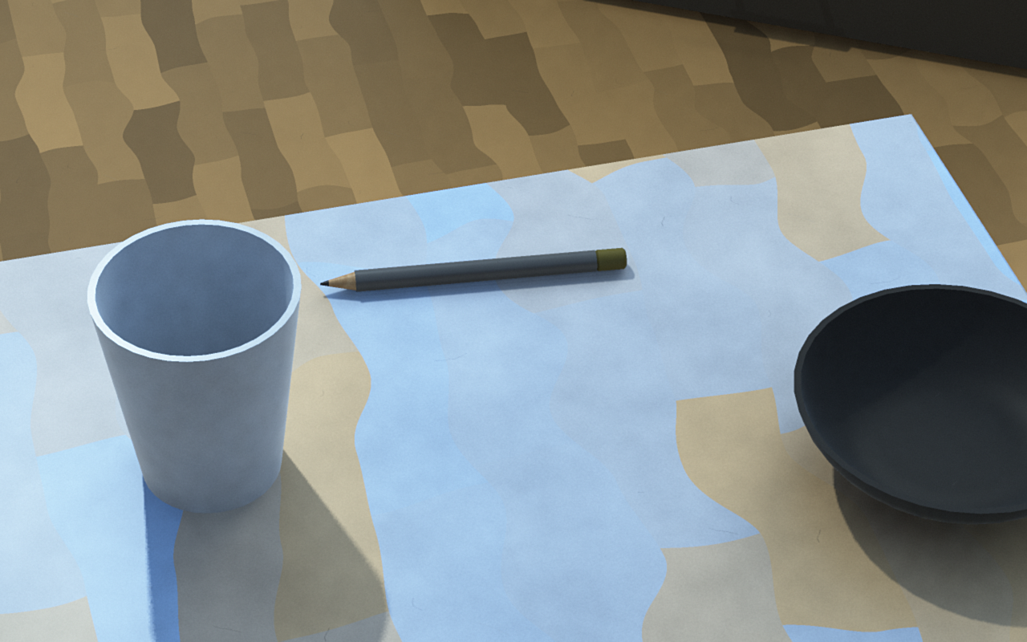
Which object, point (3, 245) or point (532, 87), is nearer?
point (3, 245)

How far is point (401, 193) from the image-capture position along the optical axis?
210.9 cm

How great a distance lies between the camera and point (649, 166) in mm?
1155

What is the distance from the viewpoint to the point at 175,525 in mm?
978

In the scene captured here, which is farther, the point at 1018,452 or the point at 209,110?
the point at 209,110

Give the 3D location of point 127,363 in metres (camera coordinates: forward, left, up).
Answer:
(0.920, 0.149, -0.017)

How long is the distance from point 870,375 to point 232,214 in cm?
112.9

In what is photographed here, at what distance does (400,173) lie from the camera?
2.129m

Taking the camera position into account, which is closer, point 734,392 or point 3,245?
point 734,392

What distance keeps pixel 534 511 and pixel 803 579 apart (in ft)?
0.374

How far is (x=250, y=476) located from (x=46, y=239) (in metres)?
1.129

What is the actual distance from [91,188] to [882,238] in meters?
1.133

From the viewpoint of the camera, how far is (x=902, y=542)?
97.7 cm

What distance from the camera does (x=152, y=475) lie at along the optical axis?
0.976 metres

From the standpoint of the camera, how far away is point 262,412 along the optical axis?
0.949m

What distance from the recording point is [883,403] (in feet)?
3.383

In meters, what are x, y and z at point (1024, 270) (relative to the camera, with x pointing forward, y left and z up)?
(2.046, -0.440, 0.043)
